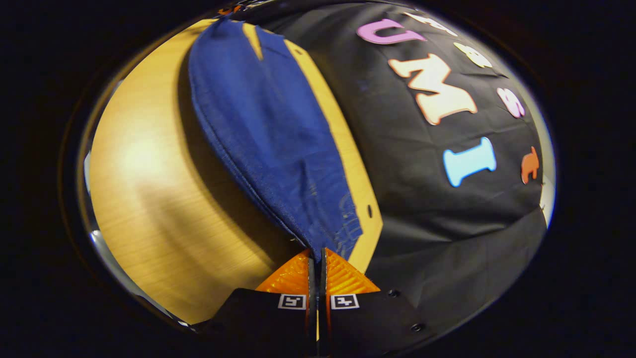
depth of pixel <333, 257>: 115mm
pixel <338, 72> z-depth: 520mm
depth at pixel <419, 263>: 596mm
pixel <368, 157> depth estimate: 641mm
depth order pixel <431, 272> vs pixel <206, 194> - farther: pixel <431, 272>
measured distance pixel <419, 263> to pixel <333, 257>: 807mm
